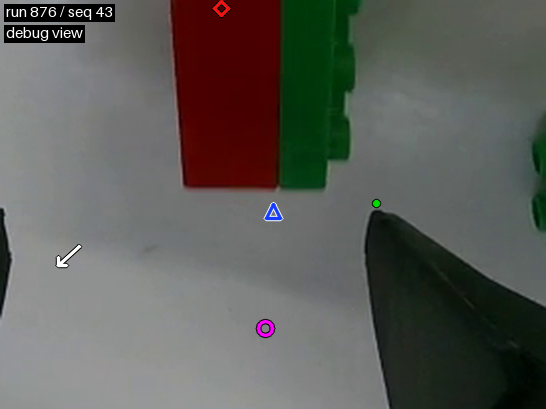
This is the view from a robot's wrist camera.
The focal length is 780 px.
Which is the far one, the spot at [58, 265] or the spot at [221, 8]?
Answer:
the spot at [58, 265]
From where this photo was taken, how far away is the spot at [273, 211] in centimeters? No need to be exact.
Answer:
about 20 cm
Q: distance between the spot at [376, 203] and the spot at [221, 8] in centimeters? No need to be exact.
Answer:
about 8 cm
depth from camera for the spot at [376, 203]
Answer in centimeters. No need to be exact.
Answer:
about 20 cm
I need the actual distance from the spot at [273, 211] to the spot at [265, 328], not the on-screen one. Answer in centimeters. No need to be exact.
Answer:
about 4 cm
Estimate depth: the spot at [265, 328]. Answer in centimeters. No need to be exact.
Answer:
about 22 cm
